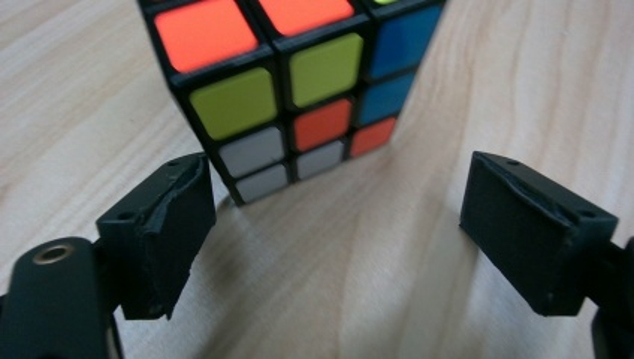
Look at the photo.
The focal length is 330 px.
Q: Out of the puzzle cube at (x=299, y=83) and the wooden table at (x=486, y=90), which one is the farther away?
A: The wooden table.
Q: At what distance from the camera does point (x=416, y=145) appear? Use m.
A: About 0.113 m.
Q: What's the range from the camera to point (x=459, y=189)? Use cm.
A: About 10.6 cm.
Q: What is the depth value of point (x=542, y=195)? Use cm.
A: About 6.8 cm.
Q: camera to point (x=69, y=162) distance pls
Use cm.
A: About 10.8 cm.
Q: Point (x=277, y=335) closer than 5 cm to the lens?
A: No.
